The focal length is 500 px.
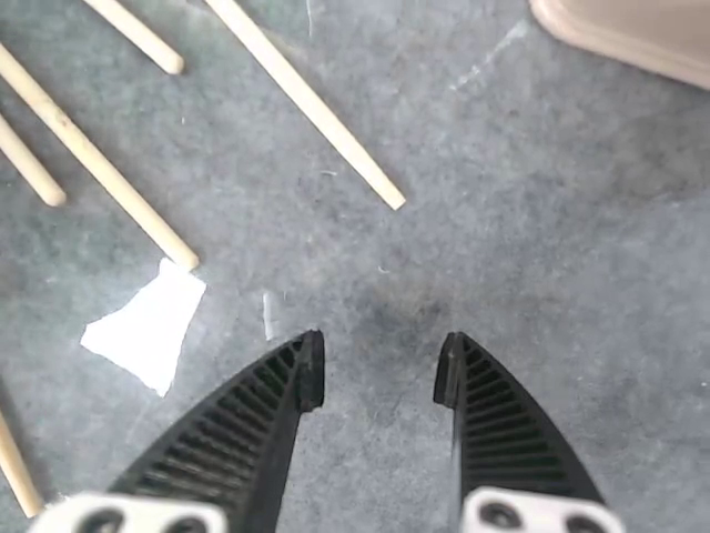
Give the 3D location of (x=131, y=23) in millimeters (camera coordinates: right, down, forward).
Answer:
(-58, -63, 136)

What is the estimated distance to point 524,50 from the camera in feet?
0.44

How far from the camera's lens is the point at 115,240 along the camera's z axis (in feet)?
0.49

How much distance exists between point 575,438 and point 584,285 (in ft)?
0.15

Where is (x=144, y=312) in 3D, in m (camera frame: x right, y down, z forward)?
(-0.061, 0.016, 0.152)

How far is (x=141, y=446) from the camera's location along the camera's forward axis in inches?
6.26

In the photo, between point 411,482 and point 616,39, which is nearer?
point 616,39

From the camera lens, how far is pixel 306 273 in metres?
0.15

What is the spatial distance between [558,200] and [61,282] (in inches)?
5.76

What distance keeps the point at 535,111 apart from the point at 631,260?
1.94 inches

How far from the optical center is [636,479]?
15.1 centimetres

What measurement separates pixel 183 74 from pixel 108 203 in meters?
0.04

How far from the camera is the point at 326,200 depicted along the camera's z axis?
5.65 inches

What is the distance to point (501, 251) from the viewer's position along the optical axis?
0.469ft

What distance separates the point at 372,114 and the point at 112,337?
0.333 ft

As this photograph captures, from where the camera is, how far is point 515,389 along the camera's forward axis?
103mm

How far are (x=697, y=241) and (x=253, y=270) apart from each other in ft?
0.41

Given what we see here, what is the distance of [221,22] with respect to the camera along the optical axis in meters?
0.14

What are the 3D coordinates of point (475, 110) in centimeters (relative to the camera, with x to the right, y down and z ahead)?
(3.5, -4.1, 13.7)
